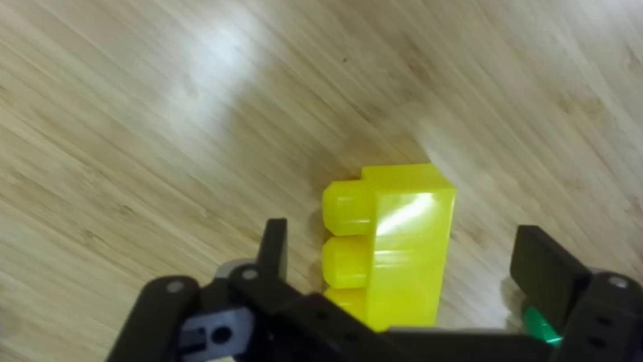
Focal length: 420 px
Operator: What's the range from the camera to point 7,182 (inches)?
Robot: 7.8 inches
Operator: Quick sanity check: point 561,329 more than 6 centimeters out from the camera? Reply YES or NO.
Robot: YES
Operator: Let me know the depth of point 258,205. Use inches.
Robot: 8.4 inches
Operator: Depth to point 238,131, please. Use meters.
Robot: 0.197 meters
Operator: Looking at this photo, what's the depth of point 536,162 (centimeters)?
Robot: 21.8 centimeters
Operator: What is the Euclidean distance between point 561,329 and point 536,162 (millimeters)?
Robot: 113 millimeters
